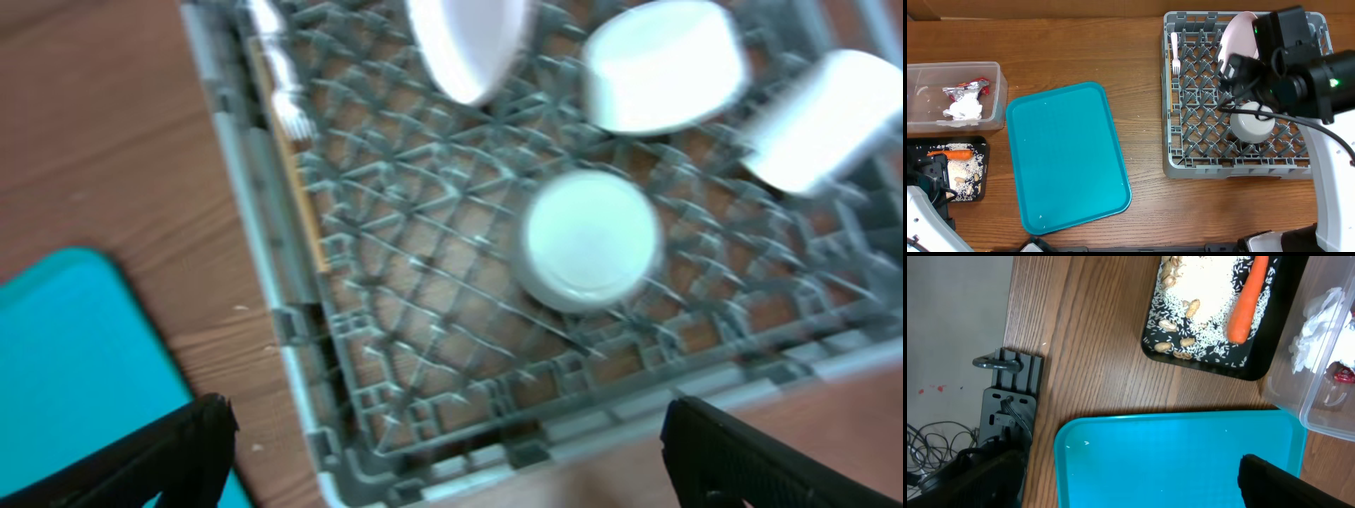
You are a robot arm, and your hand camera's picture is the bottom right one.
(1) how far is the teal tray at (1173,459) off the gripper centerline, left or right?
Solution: Right: 6.9 cm
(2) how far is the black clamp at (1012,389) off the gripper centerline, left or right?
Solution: Left: 16.1 cm
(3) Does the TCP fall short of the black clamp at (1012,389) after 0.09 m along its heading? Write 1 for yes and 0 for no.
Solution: 1
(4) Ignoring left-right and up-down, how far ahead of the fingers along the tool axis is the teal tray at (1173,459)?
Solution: 21.5 cm
